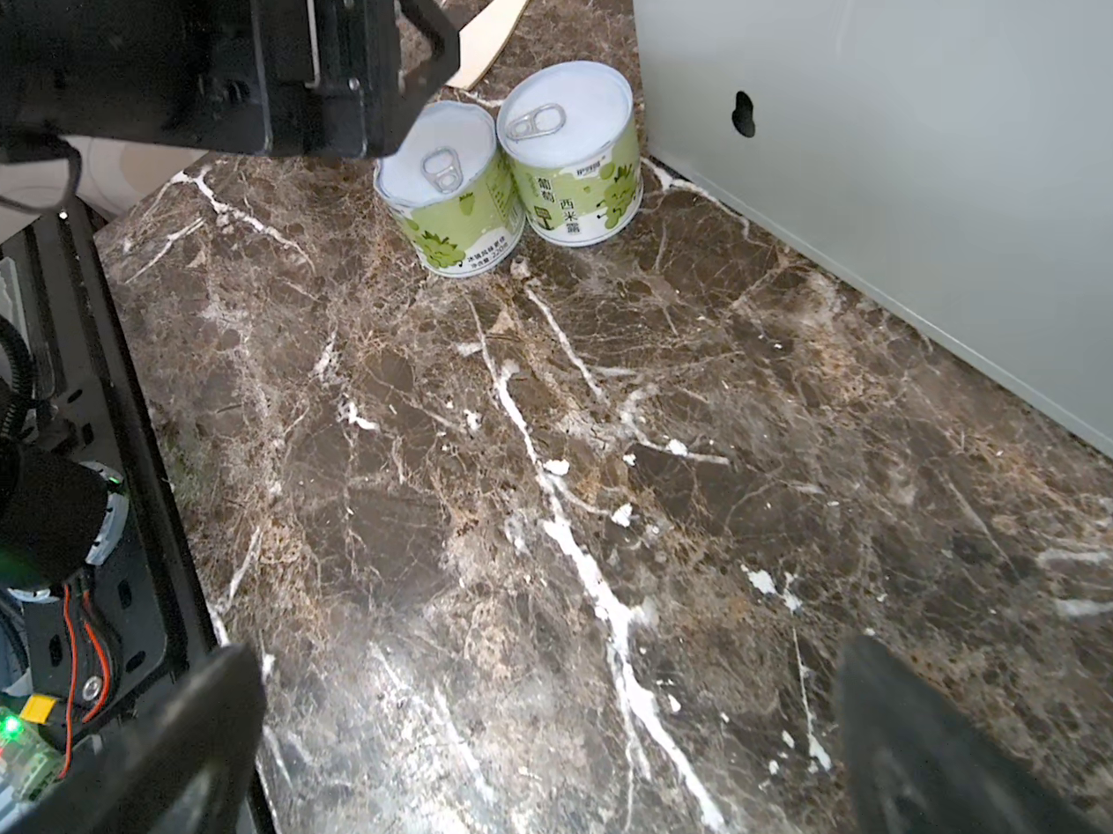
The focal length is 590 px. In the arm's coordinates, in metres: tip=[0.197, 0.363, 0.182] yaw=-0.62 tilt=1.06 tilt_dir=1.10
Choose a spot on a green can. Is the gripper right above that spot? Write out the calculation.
Green can: at (444, 183)
Where the gripper would land: (647, 713)
Offset right in the image ~ -0.079 m
Offset up in the image ~ 0.228 m
Image right, in the arm's axes = (cos(yaw), sin(yaw)) = (cos(-0.62), sin(-0.62)) = (0.814, -0.581)
Image up, in the arm's axes = (-sin(yaw), cos(yaw)) = (0.581, 0.814)
Move = offset right * image right + offset up * image up = -0.079 * (0.814, -0.581) + 0.228 * (0.581, 0.814) = (0.068, 0.231) m
Target = tip + move = (0.197, 0.363) + (0.068, 0.231) = (0.265, 0.594) m
Length of the move = sqrt(0.068**2 + 0.231**2) = 0.241 m
Lined up (within 0.02 m)? 0.241 >= 0.02, so no
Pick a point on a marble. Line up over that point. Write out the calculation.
Marble: at (561, 496)
Where the gripper would land: (647, 713)
Offset right in the image ~ -0.032 m
Offset up in the image ~ 0.085 m
Image right, in the arm's axes = (cos(yaw), sin(yaw)) = (cos(-0.62), sin(-0.62)) = (0.814, -0.581)
Image up, in the arm's axes = (-sin(yaw), cos(yaw)) = (0.581, 0.814)
Move = offset right * image right + offset up * image up = -0.032 * (0.814, -0.581) + 0.085 * (0.581, 0.814) = (0.023, 0.088) m
Target = tip + move = (0.197, 0.363) + (0.023, 0.088) = (0.220, 0.451) m
Length of the move = sqrt(0.023**2 + 0.088**2) = 0.091 m
Lined up to begin with (within 0.02 m)? 0.091 >= 0.02, so no
